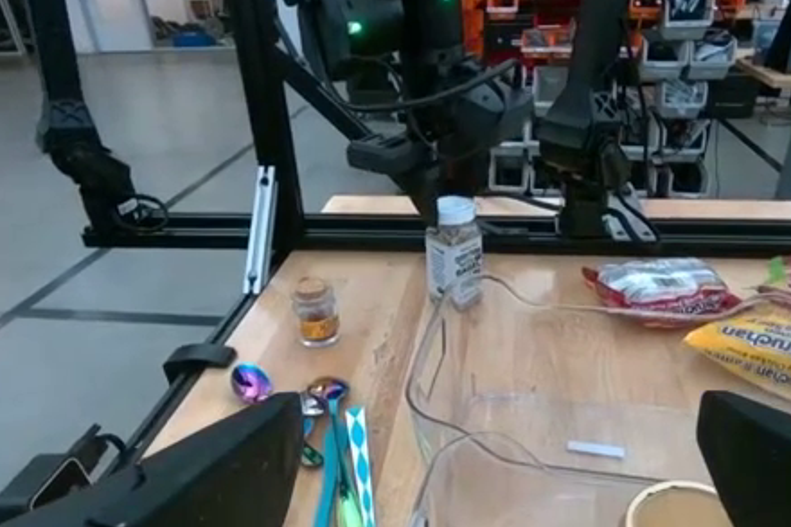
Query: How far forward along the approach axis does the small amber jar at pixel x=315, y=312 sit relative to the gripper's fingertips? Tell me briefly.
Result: The small amber jar at pixel x=315, y=312: 406mm.
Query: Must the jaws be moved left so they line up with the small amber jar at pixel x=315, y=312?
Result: Yep.
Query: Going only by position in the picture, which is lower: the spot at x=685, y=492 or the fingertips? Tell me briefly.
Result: The spot at x=685, y=492 is lower in the picture.
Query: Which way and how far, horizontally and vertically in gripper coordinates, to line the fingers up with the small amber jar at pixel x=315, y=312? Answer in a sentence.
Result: It's 131mm left and 131mm down.
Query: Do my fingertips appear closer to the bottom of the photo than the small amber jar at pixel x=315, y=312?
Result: Yep.
